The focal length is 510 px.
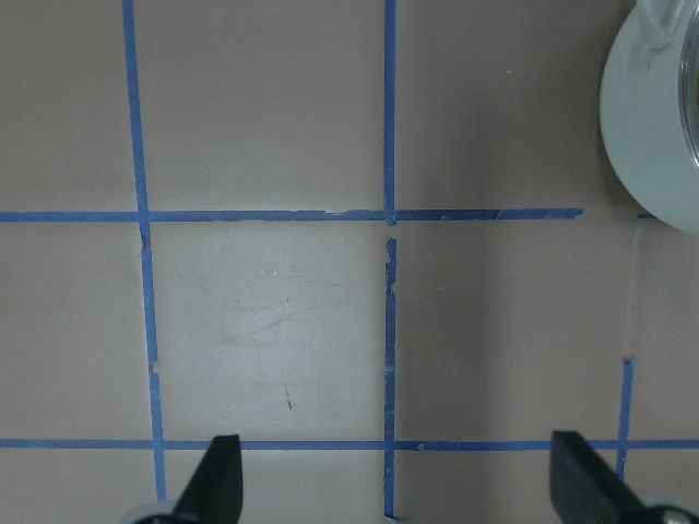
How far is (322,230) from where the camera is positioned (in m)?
0.49

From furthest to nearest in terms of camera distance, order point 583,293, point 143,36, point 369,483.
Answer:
point 369,483 > point 583,293 > point 143,36

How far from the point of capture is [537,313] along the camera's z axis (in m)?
0.50

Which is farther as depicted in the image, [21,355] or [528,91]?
[21,355]

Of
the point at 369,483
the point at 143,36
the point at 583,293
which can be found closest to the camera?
the point at 143,36

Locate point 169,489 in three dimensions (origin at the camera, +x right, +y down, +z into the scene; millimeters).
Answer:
(-193, 239, 536)

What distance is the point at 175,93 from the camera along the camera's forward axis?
47.1 cm

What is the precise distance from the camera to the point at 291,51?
46.4cm

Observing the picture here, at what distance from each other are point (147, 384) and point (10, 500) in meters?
0.21

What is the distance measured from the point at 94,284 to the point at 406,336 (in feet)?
1.03

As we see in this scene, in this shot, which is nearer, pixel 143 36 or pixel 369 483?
pixel 143 36

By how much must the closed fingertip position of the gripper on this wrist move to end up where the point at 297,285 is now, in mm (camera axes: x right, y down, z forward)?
(-66, -36, 338)

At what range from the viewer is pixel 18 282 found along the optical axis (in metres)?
0.50

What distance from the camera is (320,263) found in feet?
1.62

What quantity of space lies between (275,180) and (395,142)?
0.12 m

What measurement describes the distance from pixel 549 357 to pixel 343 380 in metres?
0.21

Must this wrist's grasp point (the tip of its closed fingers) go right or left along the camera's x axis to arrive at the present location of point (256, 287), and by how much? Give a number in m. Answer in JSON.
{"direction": "left", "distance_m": 0.107}

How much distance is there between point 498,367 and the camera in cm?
50.9

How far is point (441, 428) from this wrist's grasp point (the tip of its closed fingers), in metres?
0.39

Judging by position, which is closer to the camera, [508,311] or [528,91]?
[528,91]

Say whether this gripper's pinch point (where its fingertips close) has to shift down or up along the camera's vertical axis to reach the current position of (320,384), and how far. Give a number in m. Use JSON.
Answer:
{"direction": "down", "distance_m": 0.065}

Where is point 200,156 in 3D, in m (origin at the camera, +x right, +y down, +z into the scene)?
(-0.144, -0.102, 0.480)

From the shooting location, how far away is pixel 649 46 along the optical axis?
365 millimetres

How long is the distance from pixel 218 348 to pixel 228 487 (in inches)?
15.50

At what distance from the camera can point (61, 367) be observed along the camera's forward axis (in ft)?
1.69

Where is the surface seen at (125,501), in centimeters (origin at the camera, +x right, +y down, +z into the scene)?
(-24.2, 25.4, 53.9)

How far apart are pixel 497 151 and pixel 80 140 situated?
0.39 meters
